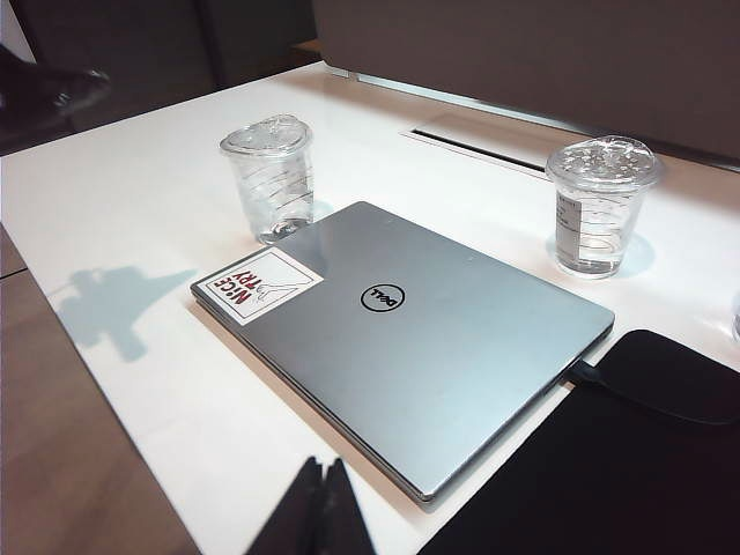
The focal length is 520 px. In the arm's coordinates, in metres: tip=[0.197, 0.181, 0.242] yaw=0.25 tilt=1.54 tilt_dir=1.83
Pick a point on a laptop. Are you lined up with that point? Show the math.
Laptop: at (406, 335)
Spot straight below the gripper: below the image
Gap right in the image ≈ 0.016 m
Gap up in the image ≈ 0.276 m
Image right, in the arm's axes = (cos(yaw), sin(yaw)) = (cos(0.25), sin(0.25)) = (0.969, 0.247)
Image up, in the arm's axes = (-sin(yaw), cos(yaw)) = (-0.247, 0.969)
Move = gap right × image right + gap up × image up = 0.016 × (0.969, 0.247) + 0.276 × (-0.247, 0.969) = (-0.053, 0.271) m
Goal = tip + move = (0.197, 0.181) + (-0.053, 0.271) = (0.144, 0.452) m
Distance to move = √((-0.053)² + 0.271²) = 0.276 m
Lined up (within 0.02 m)? 0.276 ≥ 0.02, so no
